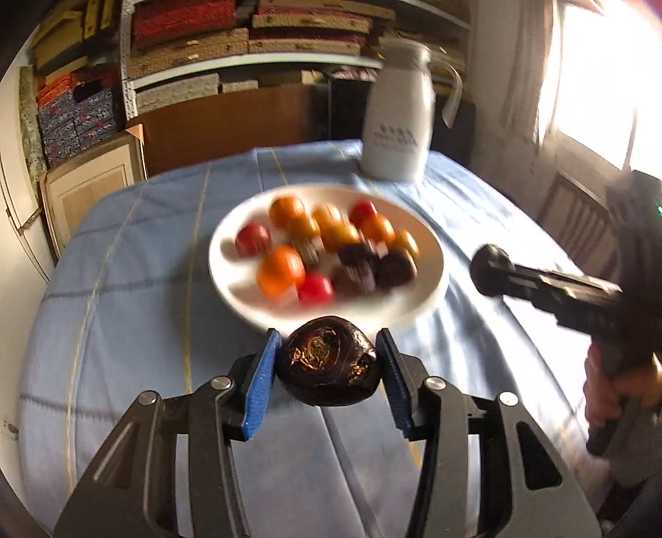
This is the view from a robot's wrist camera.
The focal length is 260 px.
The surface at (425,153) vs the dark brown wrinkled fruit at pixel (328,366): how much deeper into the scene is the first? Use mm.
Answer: 359 mm.
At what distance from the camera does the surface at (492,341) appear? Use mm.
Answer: 216 mm.
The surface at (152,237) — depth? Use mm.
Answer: 316 mm.
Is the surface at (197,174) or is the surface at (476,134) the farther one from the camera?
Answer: The surface at (476,134).
